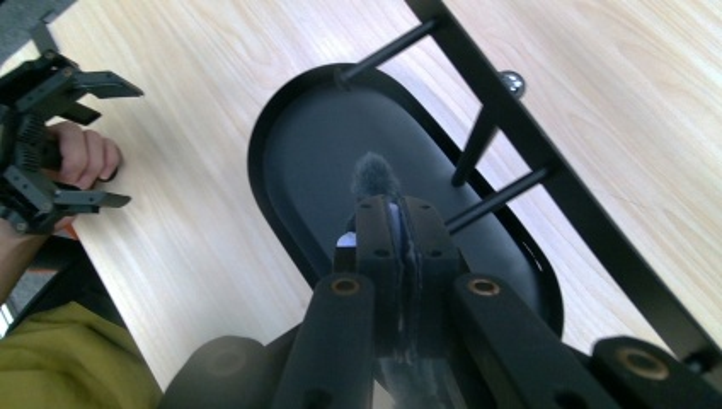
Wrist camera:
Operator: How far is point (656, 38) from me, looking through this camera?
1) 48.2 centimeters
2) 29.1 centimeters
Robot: 2)
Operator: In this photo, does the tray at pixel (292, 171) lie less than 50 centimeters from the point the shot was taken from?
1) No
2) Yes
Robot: 2)
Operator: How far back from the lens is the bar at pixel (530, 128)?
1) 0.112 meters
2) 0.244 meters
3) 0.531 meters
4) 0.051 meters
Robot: 1)
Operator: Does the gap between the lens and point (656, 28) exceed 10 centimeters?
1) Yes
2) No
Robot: 1)
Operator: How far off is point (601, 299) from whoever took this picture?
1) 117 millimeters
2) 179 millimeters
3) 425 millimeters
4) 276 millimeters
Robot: 4)
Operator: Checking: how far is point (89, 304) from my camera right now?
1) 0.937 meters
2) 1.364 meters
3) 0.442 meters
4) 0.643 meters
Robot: 3)
